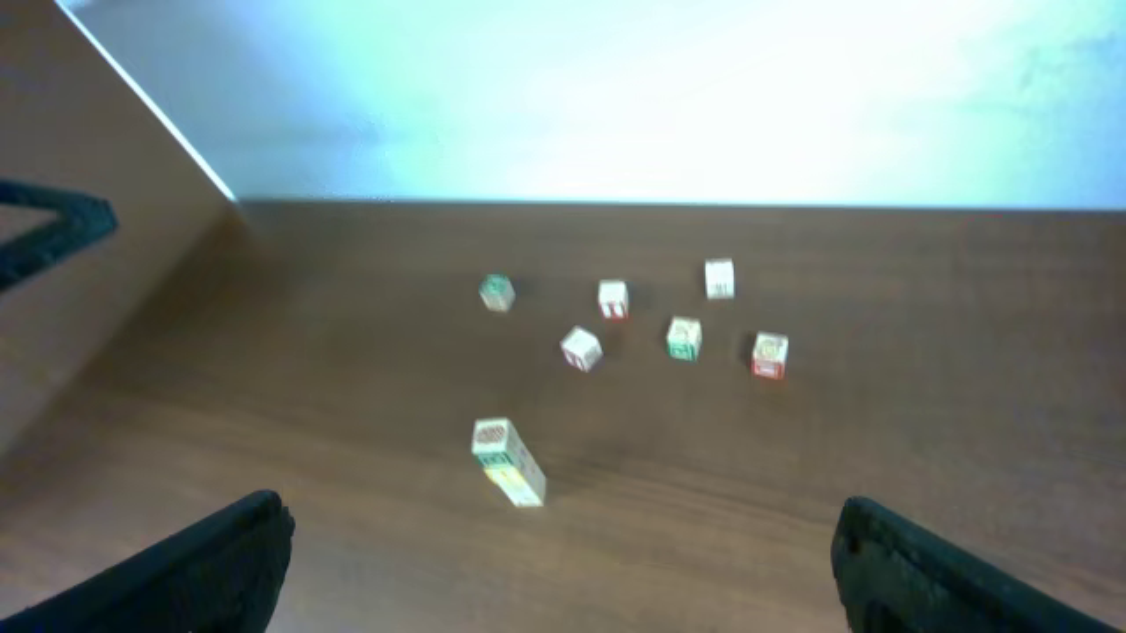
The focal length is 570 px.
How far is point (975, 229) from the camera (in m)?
0.65
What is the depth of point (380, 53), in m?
0.75
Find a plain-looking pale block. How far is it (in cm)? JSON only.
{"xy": [505, 459], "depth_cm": 47.4}
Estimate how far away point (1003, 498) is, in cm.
46.5
